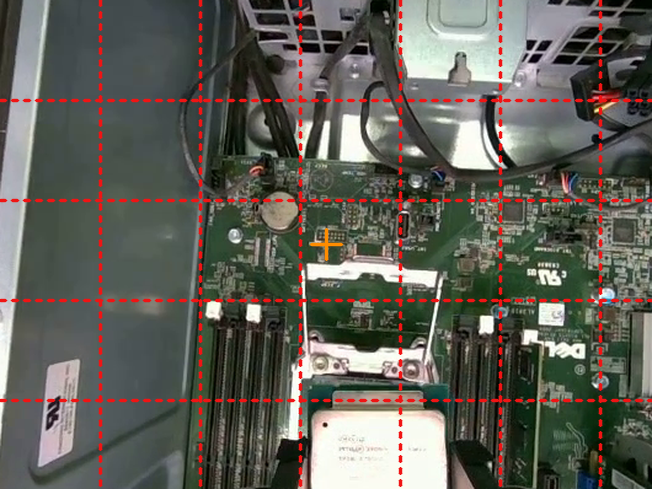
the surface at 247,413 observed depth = 25.0 cm
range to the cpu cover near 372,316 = 25.4 cm
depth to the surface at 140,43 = 18.7 cm
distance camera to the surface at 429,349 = 24.7 cm
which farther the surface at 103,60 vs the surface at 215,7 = The surface at 215,7
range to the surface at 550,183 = 25.3 cm
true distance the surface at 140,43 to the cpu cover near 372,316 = 16.1 cm
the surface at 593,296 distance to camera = 24.3 cm
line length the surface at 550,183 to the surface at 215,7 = 20.3 cm
